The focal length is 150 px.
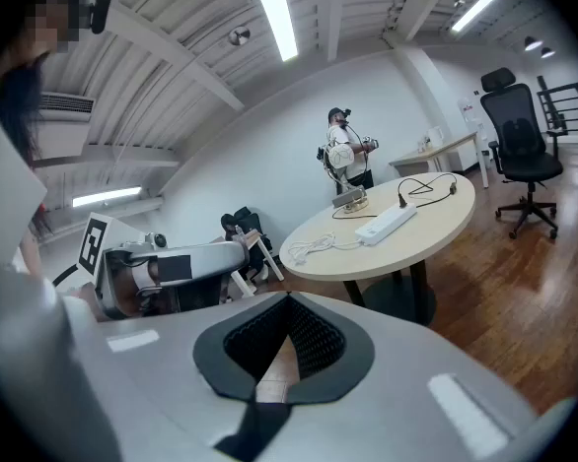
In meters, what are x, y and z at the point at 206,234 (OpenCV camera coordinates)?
(-1.609, 0.088, 2.706)

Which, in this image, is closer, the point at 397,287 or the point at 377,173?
the point at 397,287

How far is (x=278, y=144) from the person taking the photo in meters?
2.054

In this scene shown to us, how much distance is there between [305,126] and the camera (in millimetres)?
1907

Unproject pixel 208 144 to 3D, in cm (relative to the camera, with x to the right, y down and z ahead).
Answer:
(-144.1, -152.9, 222.4)

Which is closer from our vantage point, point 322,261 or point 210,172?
point 322,261

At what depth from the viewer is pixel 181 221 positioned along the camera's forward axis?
275.9cm

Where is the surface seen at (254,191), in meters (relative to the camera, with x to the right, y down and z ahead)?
(-0.553, -0.637, 2.326)

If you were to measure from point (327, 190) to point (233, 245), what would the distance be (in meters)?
2.175

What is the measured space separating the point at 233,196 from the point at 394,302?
2528mm

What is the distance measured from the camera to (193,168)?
2402 mm

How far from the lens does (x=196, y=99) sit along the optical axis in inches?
58.81

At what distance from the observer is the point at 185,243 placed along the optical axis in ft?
9.457

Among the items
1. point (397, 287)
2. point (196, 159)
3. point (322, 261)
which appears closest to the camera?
point (322, 261)

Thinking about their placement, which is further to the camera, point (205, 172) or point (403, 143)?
point (205, 172)

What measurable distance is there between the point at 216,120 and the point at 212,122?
0.086 metres

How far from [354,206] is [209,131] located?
108.06 inches

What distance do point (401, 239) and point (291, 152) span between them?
2.130m

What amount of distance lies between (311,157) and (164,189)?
3157mm

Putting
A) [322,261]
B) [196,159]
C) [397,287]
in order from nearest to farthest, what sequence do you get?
[322,261]
[397,287]
[196,159]

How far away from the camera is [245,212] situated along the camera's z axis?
7.779 ft

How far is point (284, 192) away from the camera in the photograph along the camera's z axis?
2.248 meters

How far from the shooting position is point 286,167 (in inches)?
84.20
